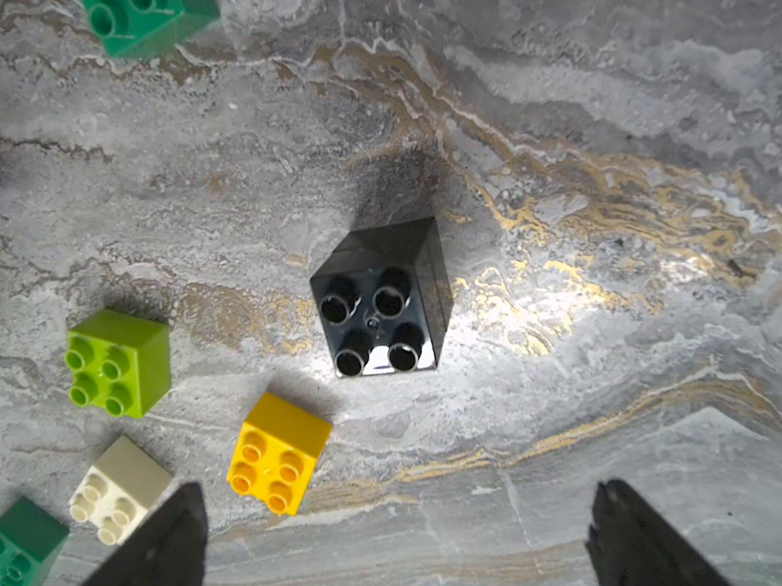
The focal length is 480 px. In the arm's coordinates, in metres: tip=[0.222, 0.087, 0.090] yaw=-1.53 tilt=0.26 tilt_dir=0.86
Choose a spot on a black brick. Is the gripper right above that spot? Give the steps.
Black brick: pixel (383, 310)
Where the gripper would land: (455, 318)
Gap right in the image ≈ -0.015 m
Gap up in the image ≈ 0.021 m
Image right, in the arm's axes = (cos(yaw), sin(yaw)) = (cos(-1.53), sin(-1.53)) = (0.041, -0.999)
Image up, in the arm's axes = (-sin(yaw), cos(yaw)) = (0.999, 0.041)
Move = gap right * image right + gap up * image up = -0.015 * (0.041, -0.999) + 0.021 * (0.999, 0.041) = (0.020, 0.016) m
New position = tip + move = (0.222, 0.087) + (0.020, 0.016) = (0.242, 0.103) m
Distance to move = sqrt(0.020^2 + 0.016^2) = 0.026 m
Lined up (within 0.02 m)? 0.026 >= 0.02, so no
